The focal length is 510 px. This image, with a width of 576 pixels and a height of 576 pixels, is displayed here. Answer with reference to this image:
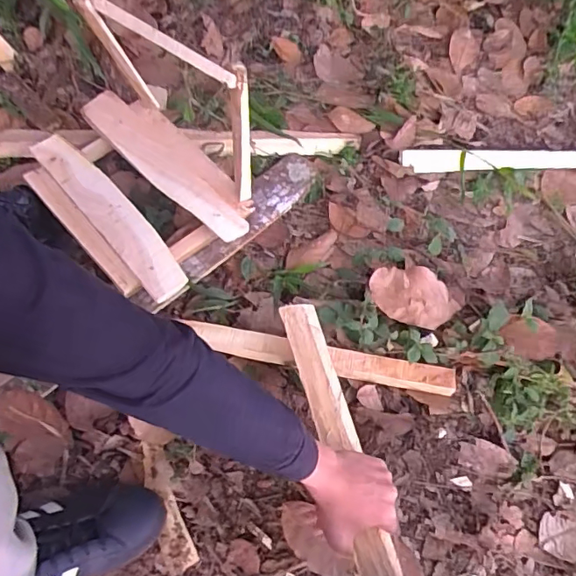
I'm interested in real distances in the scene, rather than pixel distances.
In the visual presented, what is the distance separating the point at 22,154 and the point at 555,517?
38.03 inches

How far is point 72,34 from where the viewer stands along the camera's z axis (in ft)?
3.069

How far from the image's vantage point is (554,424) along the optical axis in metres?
0.727

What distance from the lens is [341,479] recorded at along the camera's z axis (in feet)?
1.890

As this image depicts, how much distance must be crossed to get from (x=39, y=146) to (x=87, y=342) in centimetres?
59.9

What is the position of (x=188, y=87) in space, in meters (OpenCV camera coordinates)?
(-0.193, -0.388, 0.989)

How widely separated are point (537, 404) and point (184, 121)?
762 mm

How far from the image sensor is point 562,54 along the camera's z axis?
3.526 ft

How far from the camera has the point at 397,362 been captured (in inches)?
29.16

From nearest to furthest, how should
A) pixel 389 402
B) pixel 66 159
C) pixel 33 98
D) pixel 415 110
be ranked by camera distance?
pixel 389 402 → pixel 66 159 → pixel 33 98 → pixel 415 110

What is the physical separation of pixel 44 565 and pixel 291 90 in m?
0.896

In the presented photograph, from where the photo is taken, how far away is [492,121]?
3.403ft

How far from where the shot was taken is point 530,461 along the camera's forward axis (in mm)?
700

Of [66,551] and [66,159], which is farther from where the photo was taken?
[66,159]

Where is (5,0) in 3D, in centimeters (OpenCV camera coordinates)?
(-51.7, -52.7, 93.5)

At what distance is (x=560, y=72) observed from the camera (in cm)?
108.3

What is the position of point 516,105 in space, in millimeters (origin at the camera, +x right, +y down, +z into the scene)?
(476, -380, 1062)

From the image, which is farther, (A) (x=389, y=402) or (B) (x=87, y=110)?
(B) (x=87, y=110)

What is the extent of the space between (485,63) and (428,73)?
0.454 feet

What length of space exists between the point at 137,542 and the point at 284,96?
82.3 cm

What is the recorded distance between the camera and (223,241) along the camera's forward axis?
84.5 cm

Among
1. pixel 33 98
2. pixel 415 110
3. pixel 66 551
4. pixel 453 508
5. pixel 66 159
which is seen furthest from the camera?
pixel 415 110

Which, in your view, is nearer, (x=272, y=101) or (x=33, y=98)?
(x=33, y=98)
